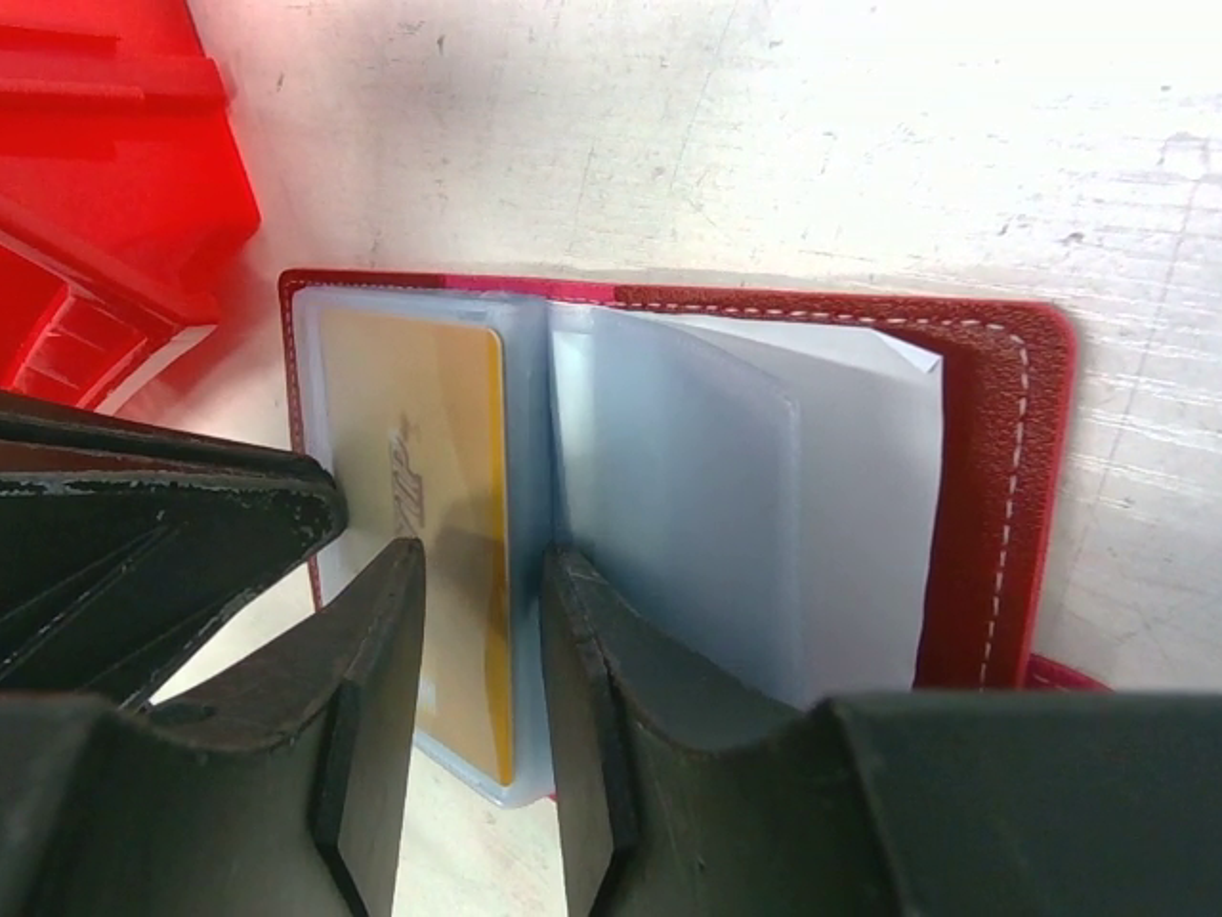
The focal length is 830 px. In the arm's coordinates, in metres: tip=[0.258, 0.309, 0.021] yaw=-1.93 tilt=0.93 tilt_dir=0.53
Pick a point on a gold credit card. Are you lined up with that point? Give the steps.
Gold credit card: at (411, 449)
Where the gripper would land if it went straight down: (483, 557)
Gap right in the image ≈ -0.020 m
Gap up in the image ≈ 0.016 m
Image right, in the arm's axes = (cos(yaw), sin(yaw)) = (cos(-1.93), sin(-1.93)) = (-0.352, -0.936)
Image up, in the arm's axes = (-sin(yaw), cos(yaw)) = (0.936, -0.352)
Move = gap right × image right + gap up × image up = -0.020 × (-0.352, -0.936) + 0.016 × (0.936, -0.352) = (0.022, 0.013) m
Goal = tip + move = (0.258, 0.309) + (0.022, 0.013) = (0.280, 0.322) m
Distance to move = √(0.022² + 0.013²) = 0.026 m
Lined up (within 0.02 m)? 0.026 ≥ 0.02, so no
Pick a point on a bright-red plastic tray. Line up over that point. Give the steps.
Bright-red plastic tray: at (21, 155)
Where the gripper would land if it went straight down: (483, 557)
Gap right in the image ≈ -0.090 m
Gap up in the image ≈ 0.069 m
Image right, in the arm's axes = (cos(yaw), sin(yaw)) = (cos(-1.93), sin(-1.93)) = (-0.352, -0.936)
Image up, in the arm's axes = (-sin(yaw), cos(yaw)) = (0.936, -0.352)
Move = gap right × image right + gap up × image up = -0.090 × (-0.352, -0.936) + 0.069 × (0.936, -0.352) = (0.096, 0.060) m
Goal = tip + move = (0.258, 0.309) + (0.096, 0.060) = (0.354, 0.369) m
Distance to move = √(0.096² + 0.060²) = 0.113 m
Lined up before moving (within 0.02 m)? 0.113 ≥ 0.02, so no
